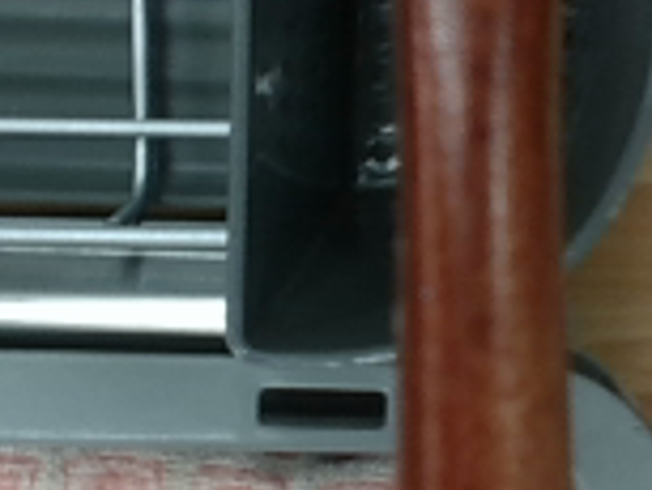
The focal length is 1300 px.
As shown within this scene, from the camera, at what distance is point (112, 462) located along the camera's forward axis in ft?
0.742

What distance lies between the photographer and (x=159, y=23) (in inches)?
10.84

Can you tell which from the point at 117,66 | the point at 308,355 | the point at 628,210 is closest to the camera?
the point at 308,355

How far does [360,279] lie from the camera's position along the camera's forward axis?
0.676ft

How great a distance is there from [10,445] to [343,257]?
6.1cm

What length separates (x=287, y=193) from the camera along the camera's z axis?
19.7 centimetres

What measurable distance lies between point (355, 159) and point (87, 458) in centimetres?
8.2

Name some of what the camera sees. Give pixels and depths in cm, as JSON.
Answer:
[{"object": "brown wooden spoon", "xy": [479, 227], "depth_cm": 8.6}]

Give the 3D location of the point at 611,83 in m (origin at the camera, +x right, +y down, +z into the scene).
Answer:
(0.042, -0.024, 0.188)

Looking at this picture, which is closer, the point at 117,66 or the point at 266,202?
the point at 266,202

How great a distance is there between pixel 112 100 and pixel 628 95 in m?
0.142

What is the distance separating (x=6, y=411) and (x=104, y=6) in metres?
0.104

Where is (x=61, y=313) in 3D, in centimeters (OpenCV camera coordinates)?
(-4.1, 1.1, 20.4)

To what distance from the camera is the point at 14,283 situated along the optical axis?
21.1 centimetres

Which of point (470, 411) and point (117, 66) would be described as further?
point (117, 66)

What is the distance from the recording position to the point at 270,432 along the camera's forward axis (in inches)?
8.17

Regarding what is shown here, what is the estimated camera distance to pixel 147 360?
206mm

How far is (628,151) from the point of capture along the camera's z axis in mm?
160
